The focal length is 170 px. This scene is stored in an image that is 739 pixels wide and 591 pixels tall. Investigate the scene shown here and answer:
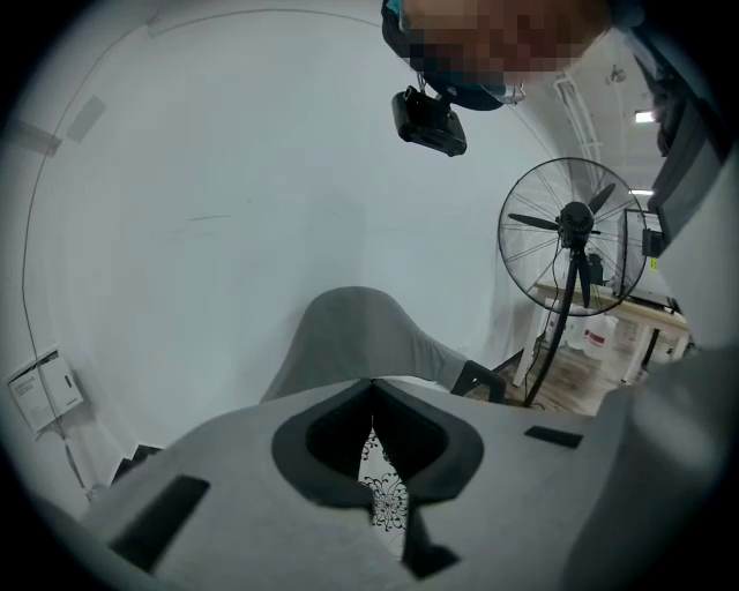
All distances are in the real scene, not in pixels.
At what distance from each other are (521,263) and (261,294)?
46.29 inches

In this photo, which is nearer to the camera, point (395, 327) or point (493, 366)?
point (395, 327)

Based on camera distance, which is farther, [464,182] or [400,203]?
[464,182]

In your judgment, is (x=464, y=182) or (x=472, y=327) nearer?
(x=464, y=182)

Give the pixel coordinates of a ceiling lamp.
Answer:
(647, 117)

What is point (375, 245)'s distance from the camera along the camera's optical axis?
568 millimetres

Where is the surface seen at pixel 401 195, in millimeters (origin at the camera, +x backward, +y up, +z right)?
(-568, 350, 111)

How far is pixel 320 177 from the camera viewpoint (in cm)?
45.6

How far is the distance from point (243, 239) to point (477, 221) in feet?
3.17

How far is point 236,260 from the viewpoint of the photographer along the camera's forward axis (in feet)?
1.35

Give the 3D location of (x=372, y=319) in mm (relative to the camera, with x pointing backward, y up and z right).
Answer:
(-491, -73, 7)

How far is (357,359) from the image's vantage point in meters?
0.47

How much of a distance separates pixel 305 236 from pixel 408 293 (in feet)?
1.36

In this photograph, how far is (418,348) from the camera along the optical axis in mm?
492

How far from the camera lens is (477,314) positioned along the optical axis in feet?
2.82

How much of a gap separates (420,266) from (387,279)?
0.15 m

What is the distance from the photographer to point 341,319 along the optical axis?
45.4 cm

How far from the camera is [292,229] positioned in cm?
45.9
